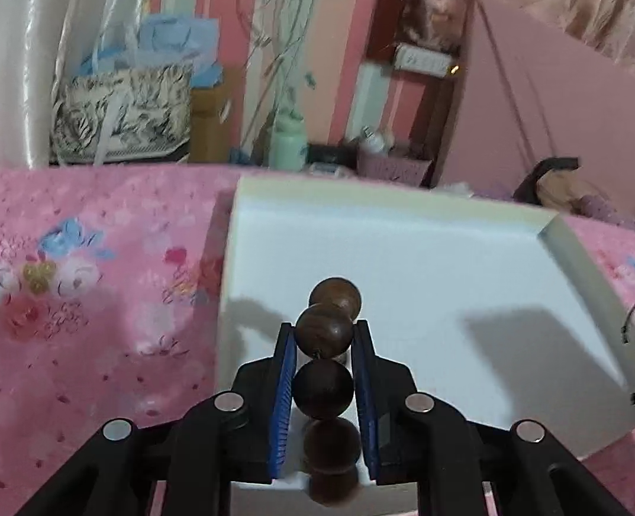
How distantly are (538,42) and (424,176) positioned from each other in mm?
517

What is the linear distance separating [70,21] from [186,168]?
1.163ft

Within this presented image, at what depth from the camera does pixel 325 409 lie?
0.10m

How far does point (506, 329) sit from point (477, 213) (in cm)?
12.2

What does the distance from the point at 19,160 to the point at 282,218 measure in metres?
0.36

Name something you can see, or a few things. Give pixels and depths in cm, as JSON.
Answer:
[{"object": "white shallow tray", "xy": [441, 234], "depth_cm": 31.5}, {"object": "pink board", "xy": [589, 116], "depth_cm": 83.4}, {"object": "green bottle", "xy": [287, 139], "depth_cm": 88.0}, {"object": "pink bedspread", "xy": [27, 370], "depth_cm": 15.1}]

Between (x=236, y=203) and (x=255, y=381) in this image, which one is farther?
(x=236, y=203)

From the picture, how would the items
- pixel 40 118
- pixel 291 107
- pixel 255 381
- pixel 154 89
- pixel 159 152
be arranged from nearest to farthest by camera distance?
pixel 255 381 → pixel 40 118 → pixel 154 89 → pixel 159 152 → pixel 291 107

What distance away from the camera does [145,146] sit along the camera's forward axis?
1.663 ft

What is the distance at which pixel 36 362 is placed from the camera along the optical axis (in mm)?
157

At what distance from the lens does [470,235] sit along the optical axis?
32.3 centimetres

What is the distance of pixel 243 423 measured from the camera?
73 millimetres

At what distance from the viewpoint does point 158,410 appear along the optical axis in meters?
0.16

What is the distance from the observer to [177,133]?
544 mm

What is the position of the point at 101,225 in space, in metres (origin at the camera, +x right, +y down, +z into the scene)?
(-0.163, -0.023, 0.241)

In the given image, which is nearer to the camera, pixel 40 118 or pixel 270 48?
pixel 40 118

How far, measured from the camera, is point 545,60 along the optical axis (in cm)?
74.4

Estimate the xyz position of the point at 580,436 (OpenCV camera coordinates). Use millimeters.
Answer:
(178, 124, 179)
